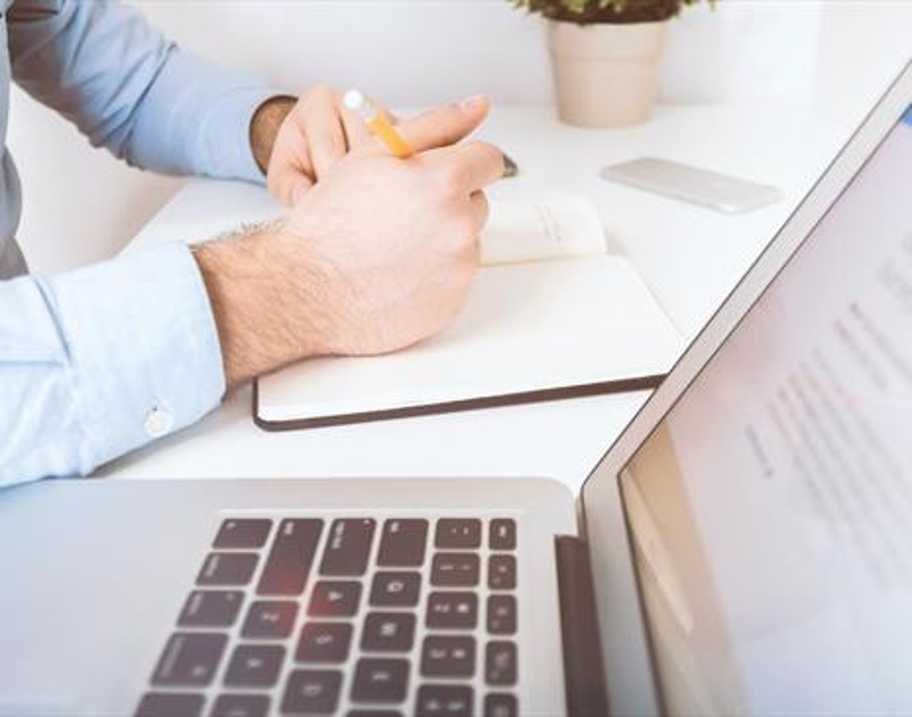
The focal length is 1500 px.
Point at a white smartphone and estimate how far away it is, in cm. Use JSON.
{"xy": [692, 185], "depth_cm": 98.2}
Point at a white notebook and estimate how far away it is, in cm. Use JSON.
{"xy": [502, 332], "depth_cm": 76.9}
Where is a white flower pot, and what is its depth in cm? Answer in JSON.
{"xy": [606, 71], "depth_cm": 113.3}
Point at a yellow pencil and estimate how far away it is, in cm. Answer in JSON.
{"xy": [378, 124], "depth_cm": 76.9}
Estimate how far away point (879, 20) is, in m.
1.102
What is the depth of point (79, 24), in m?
1.063
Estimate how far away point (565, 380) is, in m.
0.722
